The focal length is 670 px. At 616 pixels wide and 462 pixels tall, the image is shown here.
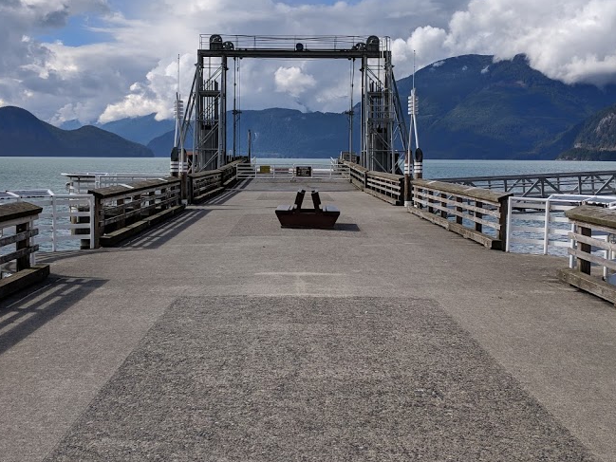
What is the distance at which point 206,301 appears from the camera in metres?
8.68

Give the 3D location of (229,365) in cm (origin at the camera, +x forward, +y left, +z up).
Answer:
(597, 70, -118)

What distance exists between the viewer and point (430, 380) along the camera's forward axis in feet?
18.6

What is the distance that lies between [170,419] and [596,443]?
2.85 meters

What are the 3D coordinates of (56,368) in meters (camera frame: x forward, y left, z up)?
(5.95, 2.22, -1.21)

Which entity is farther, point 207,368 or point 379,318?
point 379,318

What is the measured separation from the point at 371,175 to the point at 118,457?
3054cm

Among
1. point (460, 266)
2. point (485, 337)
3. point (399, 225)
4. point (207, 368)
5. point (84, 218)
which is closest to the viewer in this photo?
point (207, 368)

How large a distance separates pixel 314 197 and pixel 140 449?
1325 centimetres

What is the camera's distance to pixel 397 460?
4176 millimetres

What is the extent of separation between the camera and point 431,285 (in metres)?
9.98

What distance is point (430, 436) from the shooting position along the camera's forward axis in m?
4.53

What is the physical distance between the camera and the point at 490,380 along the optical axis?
5.71 m

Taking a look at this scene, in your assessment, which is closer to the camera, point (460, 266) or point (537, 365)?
point (537, 365)

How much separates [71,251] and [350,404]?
32.3 feet

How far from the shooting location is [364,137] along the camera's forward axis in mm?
49338

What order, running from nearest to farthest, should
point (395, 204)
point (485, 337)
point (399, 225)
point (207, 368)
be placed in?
1. point (207, 368)
2. point (485, 337)
3. point (399, 225)
4. point (395, 204)

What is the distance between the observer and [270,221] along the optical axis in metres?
19.5

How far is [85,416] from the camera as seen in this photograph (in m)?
4.84

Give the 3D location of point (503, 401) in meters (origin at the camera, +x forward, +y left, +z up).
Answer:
(5.21, -1.48, -1.29)

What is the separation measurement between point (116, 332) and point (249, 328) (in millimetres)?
1421

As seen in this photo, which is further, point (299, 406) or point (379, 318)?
point (379, 318)

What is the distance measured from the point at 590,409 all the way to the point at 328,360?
7.18 feet
